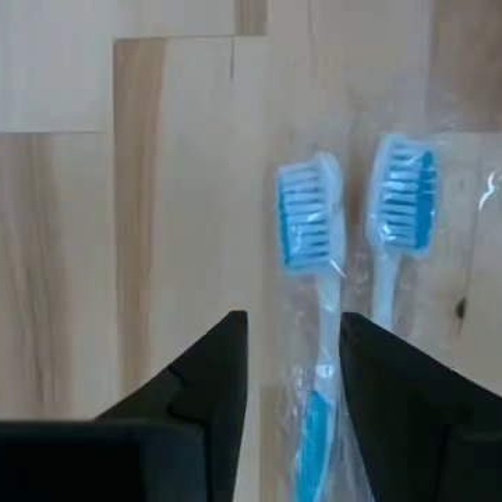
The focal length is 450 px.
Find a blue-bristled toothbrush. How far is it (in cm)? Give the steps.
Pixel: (400, 214)
Endpoints: (365, 229), (429, 235)
Span in the image = sqrt((429 - 365)**2 + (235 - 229)**2) = 64 px
Actual span ~ 1.6 cm
Depth = focal length * actual span / span in the image = 450 * 1.6 / 64 = 11.2 cm
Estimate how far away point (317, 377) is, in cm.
12.8
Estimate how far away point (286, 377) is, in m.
0.13
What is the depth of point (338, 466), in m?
0.13
